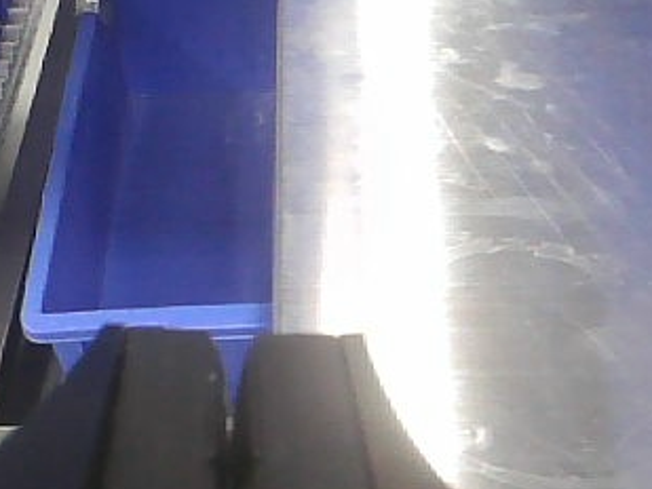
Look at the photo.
Q: Need the closer of point column 190, row 279 and point column 593, row 216 to the camera.
A: point column 593, row 216
Q: How far is point column 617, row 159 away from point column 593, row 216? I need it in cm.
A: 2.6
Q: What is the direct line distance between point column 574, row 289 and point column 439, row 350? I need it in cm.
A: 4.0
